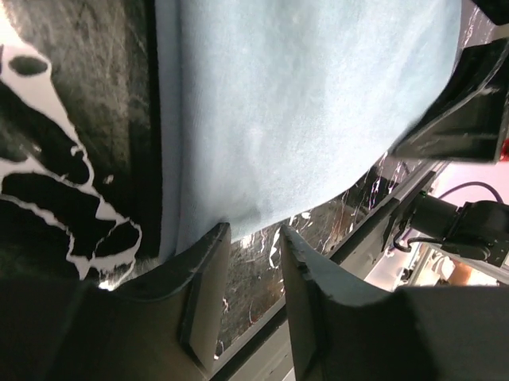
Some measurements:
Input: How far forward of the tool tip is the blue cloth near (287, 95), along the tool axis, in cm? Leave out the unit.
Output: 3.9
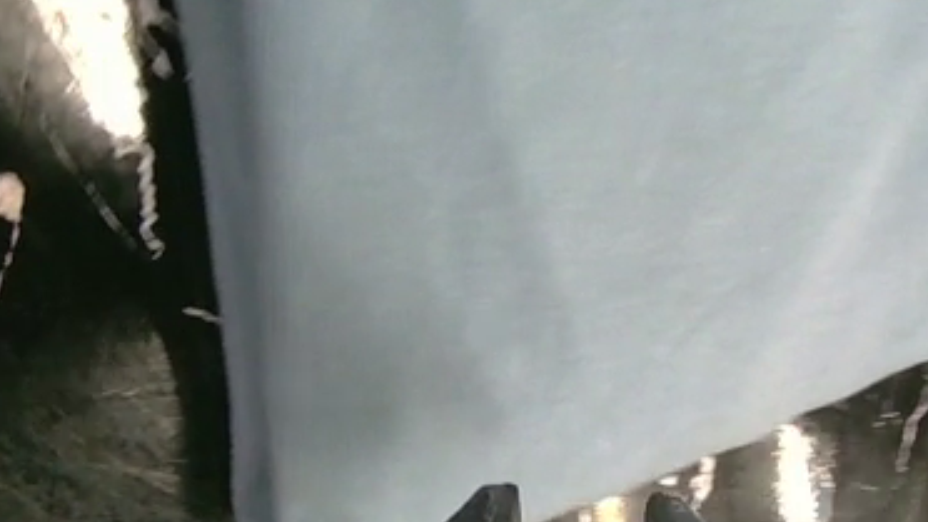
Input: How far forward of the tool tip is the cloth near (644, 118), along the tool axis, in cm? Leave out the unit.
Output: 7.6
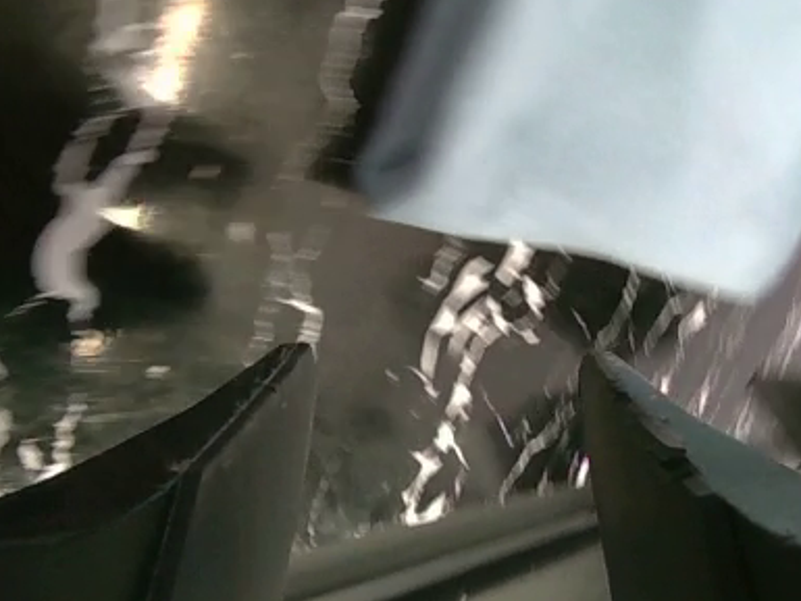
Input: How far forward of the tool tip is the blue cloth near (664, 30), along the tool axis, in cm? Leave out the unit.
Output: 9.9
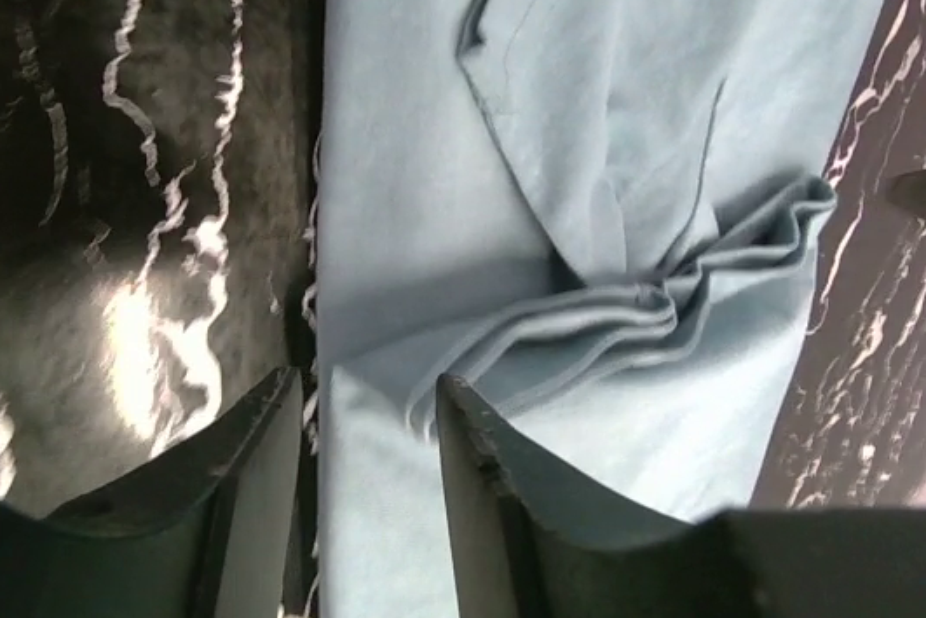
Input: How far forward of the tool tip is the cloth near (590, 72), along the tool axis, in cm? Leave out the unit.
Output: 9.6
